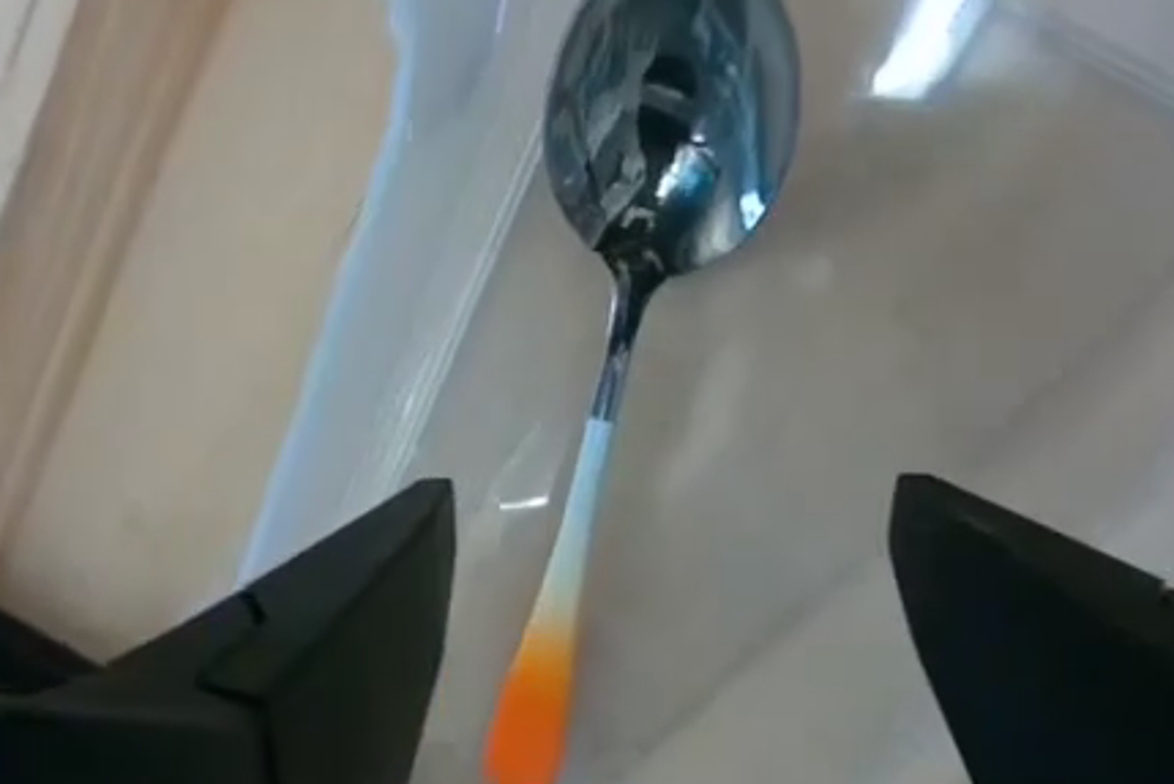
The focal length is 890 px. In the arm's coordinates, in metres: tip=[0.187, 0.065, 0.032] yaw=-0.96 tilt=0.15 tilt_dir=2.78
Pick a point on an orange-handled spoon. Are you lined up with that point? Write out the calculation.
Orange-handled spoon: at (629, 307)
Where the gripper would land: (689, 351)
Error right in the picture ~ -0.009 m
Error up in the picture ~ 0.014 m
Picture right, in the arm's axes = (cos(yaw), sin(yaw)) = (cos(-0.96), sin(-0.96)) = (0.574, -0.819)
Picture up, in the arm's axes = (-sin(yaw), cos(yaw)) = (0.819, 0.574)
Move = error right * picture right + error up * picture up = -0.009 * (0.574, -0.819) + 0.014 * (0.819, 0.574) = (0.006, 0.015) m
Goal = tip + move = (0.187, 0.065) + (0.006, 0.015) = (0.193, 0.080) m
Distance to move = sqrt(0.006**2 + 0.015**2) = 0.016 m
Lined up (within 0.02 m)? 0.016 < 0.02, so yes
